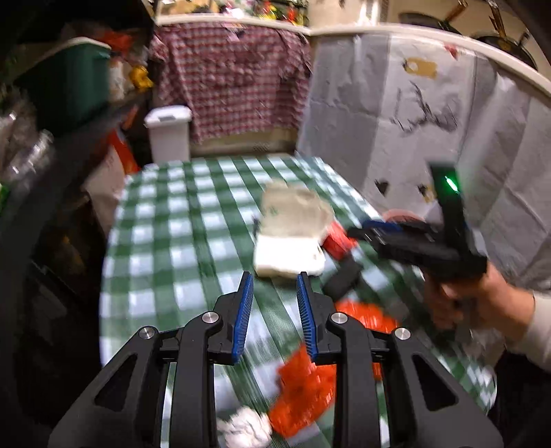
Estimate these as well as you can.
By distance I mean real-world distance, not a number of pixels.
Pixel (113,271) and pixel (420,239) are 35.6 centimeters apart.
Between pixel (447,158) and pixel (138,177), the lens is nearest to pixel (138,177).
When pixel (113,271) and pixel (420,239) are compared by camera distance, the farther is pixel (113,271).
From where the picture was taken, pixel (302,186) is about 42.5 centimeters away.
Between pixel (240,130) and pixel (334,131), the more distant from the lens is pixel (240,130).
